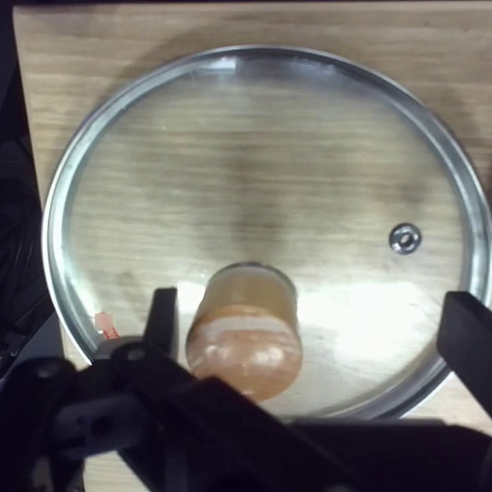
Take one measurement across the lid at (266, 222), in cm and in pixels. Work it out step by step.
True size ≈ 17.7 cm
Opposite edges: (61, 162), (490, 289)
Size in pixels = √((490 − 61)² + (289 − 162)²) = 447 px
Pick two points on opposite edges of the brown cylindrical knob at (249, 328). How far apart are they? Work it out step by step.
True size ≈ 3.3 cm
Opposite edges: (197, 309), (301, 348)
Size in pixels = √((301 − 197)² + (348 − 309)²) = 111 px
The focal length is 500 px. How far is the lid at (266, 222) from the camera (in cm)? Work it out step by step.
Distance from the camera = focal length × true size ÷ size in pixels = 500 × 17.7 ÷ 447 = 19.8 cm
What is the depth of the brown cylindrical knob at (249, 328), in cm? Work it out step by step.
Distance from the camera = focal length × true size ÷ size in pixels = 500 × 3.3 ÷ 111 = 14.9 cm
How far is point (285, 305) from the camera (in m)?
0.152
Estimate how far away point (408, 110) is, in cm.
18.0
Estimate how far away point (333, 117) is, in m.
0.186
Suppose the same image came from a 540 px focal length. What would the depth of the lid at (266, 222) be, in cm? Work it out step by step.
Distance from the camera = focal length × true size ÷ size in pixels = 540 × 17.7 ÷ 447 = 21.4 cm
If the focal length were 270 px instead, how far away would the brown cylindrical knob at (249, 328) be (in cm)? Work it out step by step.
Distance from the camera = focal length × true size ÷ size in pixels = 270 × 3.3 ÷ 111 = 8.0 cm
